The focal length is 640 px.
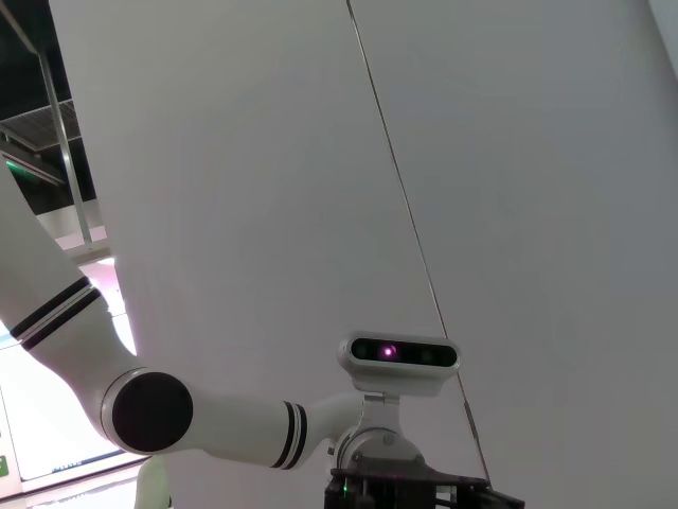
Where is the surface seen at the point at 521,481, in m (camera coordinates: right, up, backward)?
(0.223, -0.287, -0.822)

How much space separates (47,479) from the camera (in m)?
4.02

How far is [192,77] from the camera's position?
87.5 cm

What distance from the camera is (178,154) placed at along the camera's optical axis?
34.20 inches

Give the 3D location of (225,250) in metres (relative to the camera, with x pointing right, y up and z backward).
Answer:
(-0.162, 0.007, -0.856)

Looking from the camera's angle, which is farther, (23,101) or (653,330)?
(23,101)

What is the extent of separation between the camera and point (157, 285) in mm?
858

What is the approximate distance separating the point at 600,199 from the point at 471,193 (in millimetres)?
163

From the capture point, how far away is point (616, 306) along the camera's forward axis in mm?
829

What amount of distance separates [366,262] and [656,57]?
460mm

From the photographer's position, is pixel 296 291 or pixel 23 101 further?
pixel 23 101

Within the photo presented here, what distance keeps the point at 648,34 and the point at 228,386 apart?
2.346 feet

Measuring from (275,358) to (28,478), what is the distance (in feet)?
12.82

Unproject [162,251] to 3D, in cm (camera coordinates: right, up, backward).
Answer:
(-24.5, 0.6, -86.1)

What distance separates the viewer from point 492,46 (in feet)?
2.80

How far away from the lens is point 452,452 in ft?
2.72

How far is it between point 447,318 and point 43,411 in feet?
12.75

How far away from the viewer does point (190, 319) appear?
852 mm

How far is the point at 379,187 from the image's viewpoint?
2.793 ft

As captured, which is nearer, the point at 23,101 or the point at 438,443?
the point at 438,443

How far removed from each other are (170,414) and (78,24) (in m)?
0.63
